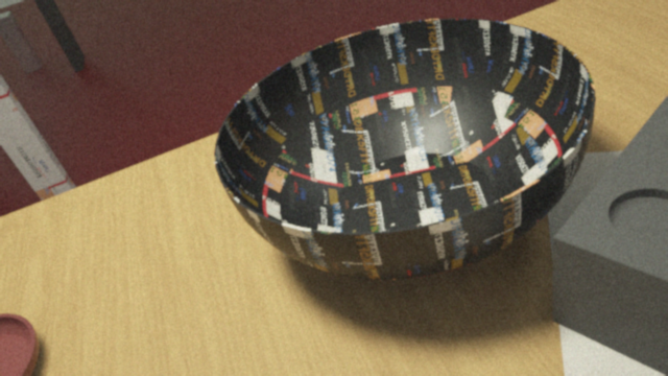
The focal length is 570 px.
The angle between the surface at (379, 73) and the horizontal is 67°.
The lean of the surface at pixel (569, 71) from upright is 6°.
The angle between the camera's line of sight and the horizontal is 38°.
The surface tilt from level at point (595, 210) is 0°.
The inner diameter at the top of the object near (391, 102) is 23.2 cm.
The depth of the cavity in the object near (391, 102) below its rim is 8.5 cm.
